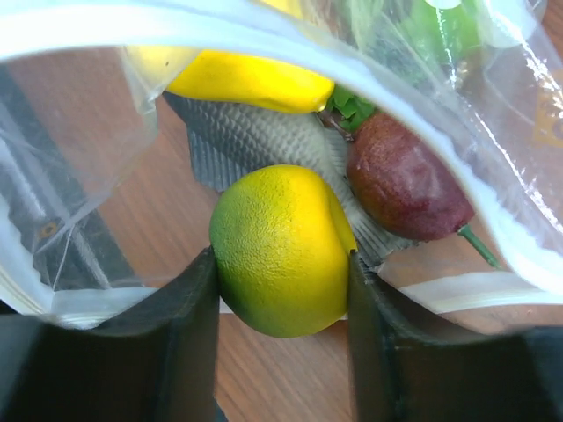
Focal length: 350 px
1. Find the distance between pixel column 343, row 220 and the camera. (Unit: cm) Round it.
Somewhere near 15 cm.
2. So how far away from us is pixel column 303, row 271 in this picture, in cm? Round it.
Looks like 12 cm.
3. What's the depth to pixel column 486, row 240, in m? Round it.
0.17 m from the camera.
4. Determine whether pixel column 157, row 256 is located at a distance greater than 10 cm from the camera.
Yep.
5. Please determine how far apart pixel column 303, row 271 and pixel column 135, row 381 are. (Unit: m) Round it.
Somewhere around 0.07 m.
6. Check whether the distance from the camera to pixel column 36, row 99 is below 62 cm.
Yep.
